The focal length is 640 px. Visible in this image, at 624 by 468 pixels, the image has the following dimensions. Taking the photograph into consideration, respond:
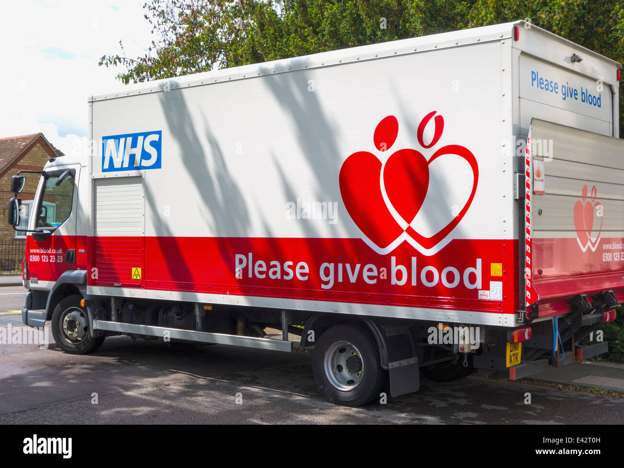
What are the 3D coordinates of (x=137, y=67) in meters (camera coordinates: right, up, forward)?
(-4.45, 4.24, 16.33)

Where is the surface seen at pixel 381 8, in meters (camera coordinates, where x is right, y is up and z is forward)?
(1.20, 3.88, 11.01)

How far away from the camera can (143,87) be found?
8.25m

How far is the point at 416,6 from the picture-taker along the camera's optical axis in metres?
10.2

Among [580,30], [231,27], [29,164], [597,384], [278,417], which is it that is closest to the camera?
[278,417]

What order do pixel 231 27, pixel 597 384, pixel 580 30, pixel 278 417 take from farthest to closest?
pixel 231 27 → pixel 580 30 → pixel 597 384 → pixel 278 417

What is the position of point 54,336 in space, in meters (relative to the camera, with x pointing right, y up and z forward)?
(-3.93, -1.57, 9.78)

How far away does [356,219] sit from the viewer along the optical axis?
650cm

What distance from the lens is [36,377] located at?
812 cm

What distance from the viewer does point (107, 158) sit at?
8.72 meters

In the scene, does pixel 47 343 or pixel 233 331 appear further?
pixel 47 343

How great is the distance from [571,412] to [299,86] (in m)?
4.45

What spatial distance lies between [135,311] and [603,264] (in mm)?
5964

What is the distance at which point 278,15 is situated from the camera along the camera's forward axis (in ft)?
44.1

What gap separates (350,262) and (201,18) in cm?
1273

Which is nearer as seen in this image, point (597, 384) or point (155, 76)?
point (597, 384)

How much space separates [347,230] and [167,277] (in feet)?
8.79

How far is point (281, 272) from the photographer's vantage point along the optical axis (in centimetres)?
704

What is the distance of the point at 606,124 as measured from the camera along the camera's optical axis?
736 cm

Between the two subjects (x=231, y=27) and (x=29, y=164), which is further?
(x=29, y=164)

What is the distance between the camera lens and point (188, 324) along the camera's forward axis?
8296mm

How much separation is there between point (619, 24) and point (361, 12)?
4.10 meters

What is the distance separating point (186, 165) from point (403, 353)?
347cm
